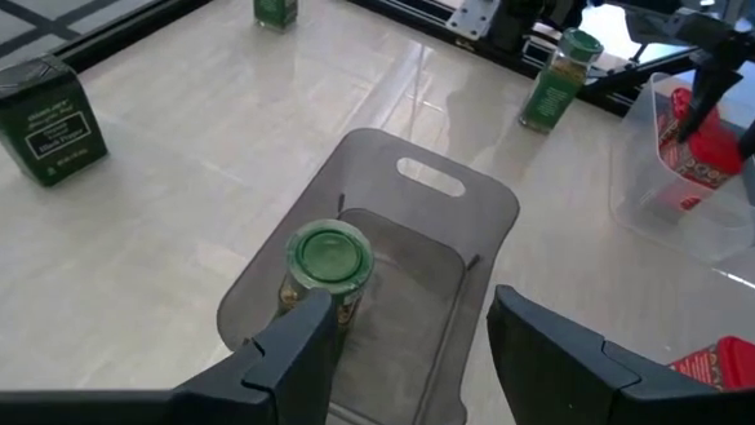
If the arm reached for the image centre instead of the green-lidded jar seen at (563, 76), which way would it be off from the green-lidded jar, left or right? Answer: left
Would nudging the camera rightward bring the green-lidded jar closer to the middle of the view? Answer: yes
